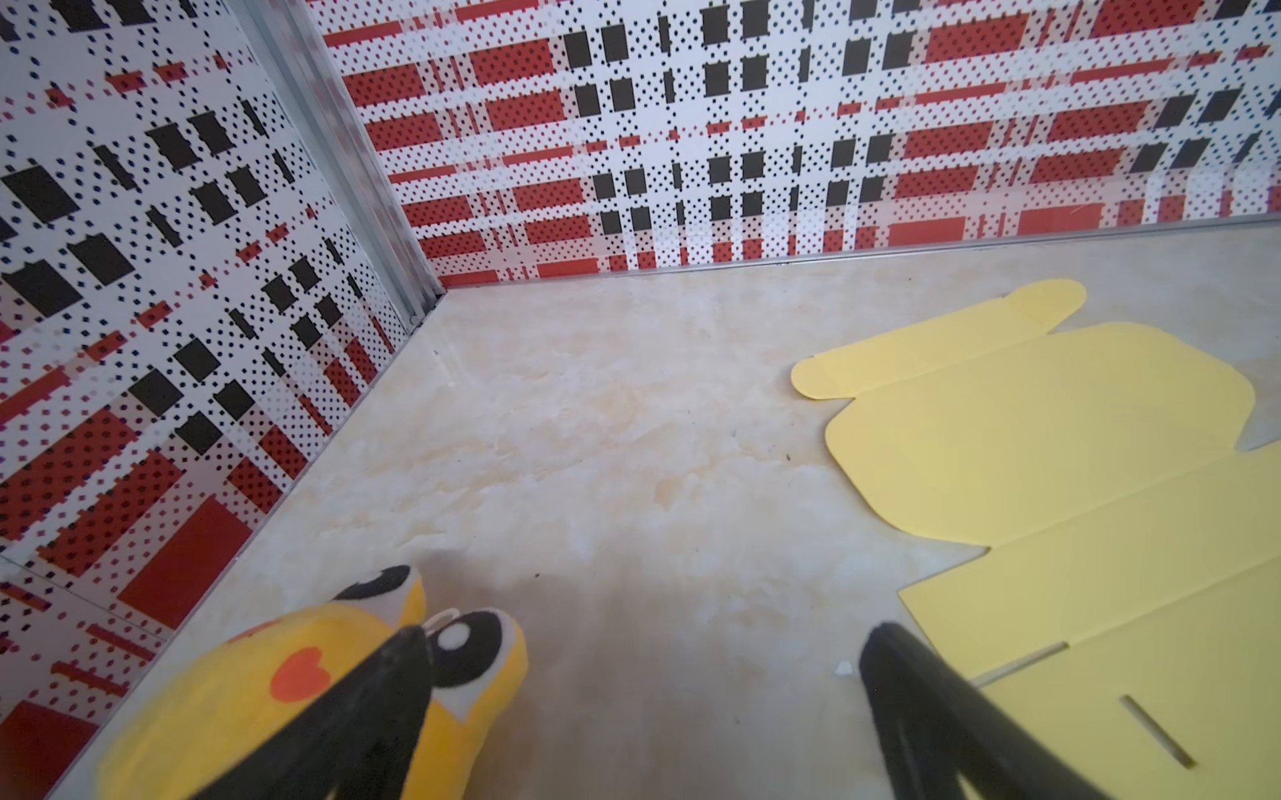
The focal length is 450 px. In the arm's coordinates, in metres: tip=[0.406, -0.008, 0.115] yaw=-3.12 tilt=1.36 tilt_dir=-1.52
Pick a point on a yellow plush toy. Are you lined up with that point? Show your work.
Yellow plush toy: pixel (277, 692)
Going straight down, the gripper lands at: (692, 791)
Error right in the picture ~ -0.106 m
Error up in the picture ~ 0.008 m
Picture right, in the arm's axes = (cos(yaw), sin(yaw)) = (cos(-3.12), sin(-3.12)) = (-1.000, -0.022)
Picture up, in the arm's axes = (-sin(yaw), cos(yaw)) = (0.022, -1.000)
Move = error right * picture right + error up * picture up = -0.106 * (-1.000, -0.022) + 0.008 * (0.022, -1.000) = (0.106, -0.006) m
Goal = tip + move = (0.406, -0.008) + (0.106, -0.006) = (0.512, -0.014) m
Distance to move = sqrt(0.106**2 + (-0.006)**2) = 0.106 m
Lined up (within 0.02 m)? 0.106 >= 0.02, so no
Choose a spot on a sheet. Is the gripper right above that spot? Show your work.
Sheet: pixel (1075, 485)
Going straight down, the gripper lands at: (692, 791)
Error right in the picture ~ 0.195 m
Error up in the picture ~ 0.101 m
Picture right, in the arm's axes = (cos(yaw), sin(yaw)) = (cos(-3.12), sin(-3.12)) = (-1.000, -0.022)
Picture up, in the arm's axes = (-sin(yaw), cos(yaw)) = (0.022, -1.000)
Move = error right * picture right + error up * picture up = 0.195 * (-1.000, -0.022) + 0.101 * (0.022, -1.000) = (-0.193, -0.105) m
Goal = tip + move = (0.406, -0.008) + (-0.193, -0.105) = (0.213, -0.113) m
Distance to move = sqrt((-0.193)**2 + (-0.105)**2) = 0.220 m
Lined up (within 0.02 m)? 0.220 >= 0.02, so no
